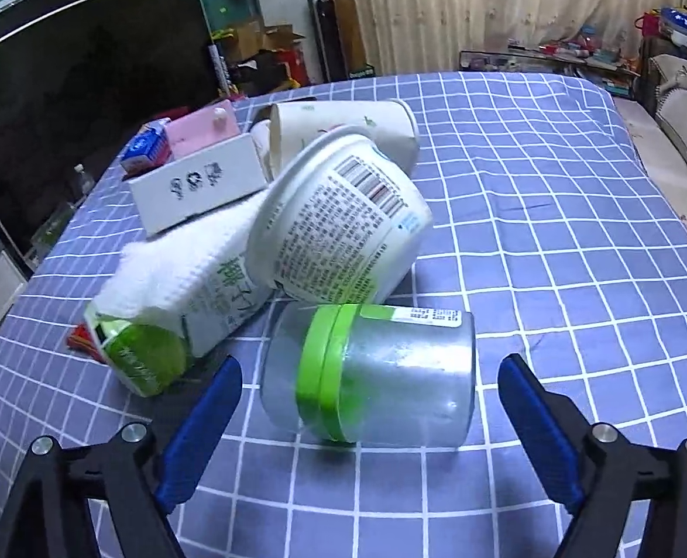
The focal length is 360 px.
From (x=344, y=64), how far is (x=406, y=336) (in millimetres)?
2461

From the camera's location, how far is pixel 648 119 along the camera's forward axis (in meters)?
1.322

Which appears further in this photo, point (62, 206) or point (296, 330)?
point (62, 206)

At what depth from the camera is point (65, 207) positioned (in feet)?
3.489

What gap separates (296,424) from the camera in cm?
11.9

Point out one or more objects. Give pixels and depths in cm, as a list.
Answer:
- green lid (325, 369): 11.1 cm
- green drink carton (168, 326): 14.7 cm
- white box (197, 192): 16.7 cm
- white tissue (179, 256): 15.1 cm
- white printed tub (337, 227): 13.2 cm

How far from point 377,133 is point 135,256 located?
0.493 ft

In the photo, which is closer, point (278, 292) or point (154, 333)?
point (154, 333)

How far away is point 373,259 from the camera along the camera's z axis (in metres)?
0.134

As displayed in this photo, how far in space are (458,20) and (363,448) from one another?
280.8 cm

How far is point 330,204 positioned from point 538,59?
2.531 metres

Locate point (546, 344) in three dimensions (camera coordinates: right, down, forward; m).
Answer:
(0.093, 0.031, 0.146)

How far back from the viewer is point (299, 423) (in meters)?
0.117

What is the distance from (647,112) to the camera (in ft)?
4.543

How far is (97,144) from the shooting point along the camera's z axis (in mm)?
1228

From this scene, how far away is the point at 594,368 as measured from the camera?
131 mm

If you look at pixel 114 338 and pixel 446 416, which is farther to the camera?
pixel 114 338

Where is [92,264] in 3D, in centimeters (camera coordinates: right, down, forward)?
(-23.1, -1.0, 27.1)
